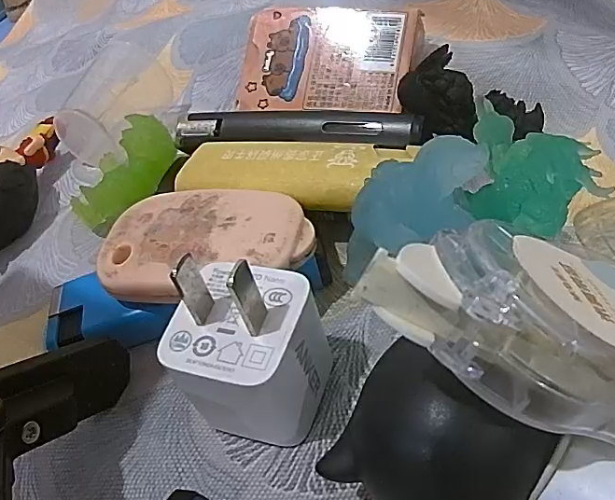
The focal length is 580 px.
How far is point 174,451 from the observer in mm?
127

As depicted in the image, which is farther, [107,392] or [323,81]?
[323,81]

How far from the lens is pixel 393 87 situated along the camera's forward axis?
0.521 ft

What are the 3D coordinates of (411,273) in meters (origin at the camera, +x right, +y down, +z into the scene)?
(0.016, 0.004, 0.085)

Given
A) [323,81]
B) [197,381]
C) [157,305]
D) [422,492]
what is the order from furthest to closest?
[323,81]
[157,305]
[197,381]
[422,492]

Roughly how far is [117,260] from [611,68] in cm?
18.4

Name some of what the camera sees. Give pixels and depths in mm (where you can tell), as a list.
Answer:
- black-headed white figurine (453, 454): 82 mm
- clear correction-tape dispenser (583, 342)

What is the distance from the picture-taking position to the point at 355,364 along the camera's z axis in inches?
5.02

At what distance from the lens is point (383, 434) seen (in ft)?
0.288

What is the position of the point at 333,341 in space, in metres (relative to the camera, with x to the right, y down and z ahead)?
(0.006, 0.021, 0.132)

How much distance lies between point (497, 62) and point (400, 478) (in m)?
0.164

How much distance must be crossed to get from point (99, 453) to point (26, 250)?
3.69 inches

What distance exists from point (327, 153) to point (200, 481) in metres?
0.085

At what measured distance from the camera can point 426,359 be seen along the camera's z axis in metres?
0.089

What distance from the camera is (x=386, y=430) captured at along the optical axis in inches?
3.45

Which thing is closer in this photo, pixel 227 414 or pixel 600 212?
pixel 227 414

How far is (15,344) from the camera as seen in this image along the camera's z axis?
165 mm

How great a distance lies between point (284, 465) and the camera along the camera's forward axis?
0.391ft
